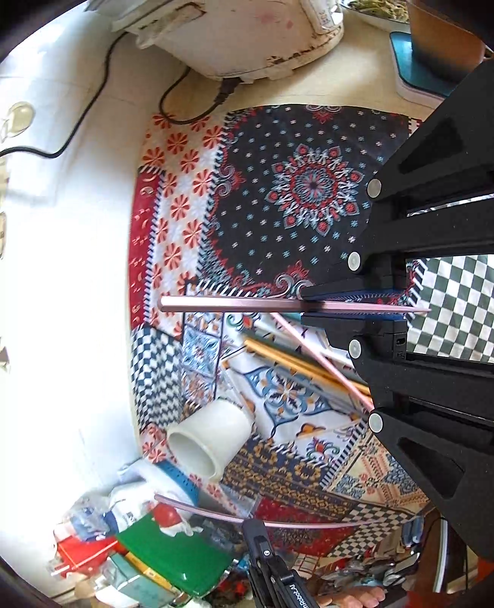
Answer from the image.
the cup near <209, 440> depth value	24.1 cm
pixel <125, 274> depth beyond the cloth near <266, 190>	7.7 cm
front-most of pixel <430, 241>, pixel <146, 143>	pixel <430, 241>
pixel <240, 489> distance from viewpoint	35.2 cm
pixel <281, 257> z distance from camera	25.1 cm
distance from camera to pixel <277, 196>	24.1 cm
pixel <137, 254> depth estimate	31.5 cm
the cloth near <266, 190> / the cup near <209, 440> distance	29.8 cm
